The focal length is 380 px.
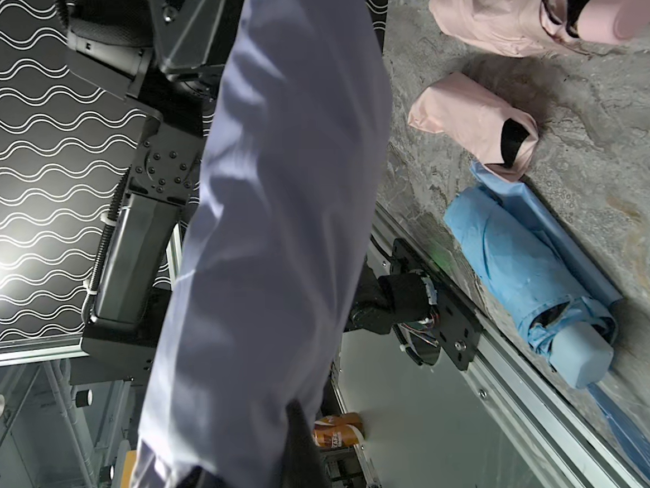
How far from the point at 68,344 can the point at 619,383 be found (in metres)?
0.880

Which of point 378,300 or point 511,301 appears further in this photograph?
point 378,300

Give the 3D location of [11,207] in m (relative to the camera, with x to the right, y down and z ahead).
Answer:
(-0.574, -0.059, 0.601)

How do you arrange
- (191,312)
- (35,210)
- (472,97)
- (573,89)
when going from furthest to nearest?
(35,210) → (472,97) → (573,89) → (191,312)

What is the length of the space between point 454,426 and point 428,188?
11.76 inches

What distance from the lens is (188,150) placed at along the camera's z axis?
11.97 inches

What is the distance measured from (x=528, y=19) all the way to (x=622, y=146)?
0.357ft

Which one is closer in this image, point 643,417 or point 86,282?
point 643,417

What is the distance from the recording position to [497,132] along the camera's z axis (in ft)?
1.095

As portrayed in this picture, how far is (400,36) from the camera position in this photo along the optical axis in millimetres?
568

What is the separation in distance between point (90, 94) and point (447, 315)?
0.636 meters

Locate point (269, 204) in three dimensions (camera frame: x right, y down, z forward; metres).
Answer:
(-0.014, -0.009, 0.090)

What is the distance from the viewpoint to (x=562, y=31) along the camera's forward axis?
278 millimetres

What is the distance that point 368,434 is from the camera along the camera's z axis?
0.887m

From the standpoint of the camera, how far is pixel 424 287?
54.3cm

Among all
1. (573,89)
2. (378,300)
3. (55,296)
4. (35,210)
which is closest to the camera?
(573,89)

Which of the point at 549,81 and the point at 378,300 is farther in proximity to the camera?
the point at 378,300

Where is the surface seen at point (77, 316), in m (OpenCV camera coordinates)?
(-0.528, 0.145, 0.737)

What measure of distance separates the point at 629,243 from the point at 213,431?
33.6cm

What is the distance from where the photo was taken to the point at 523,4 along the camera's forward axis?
286 mm

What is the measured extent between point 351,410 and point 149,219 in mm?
809

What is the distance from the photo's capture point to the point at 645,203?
0.966 feet

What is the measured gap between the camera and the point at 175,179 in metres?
0.316
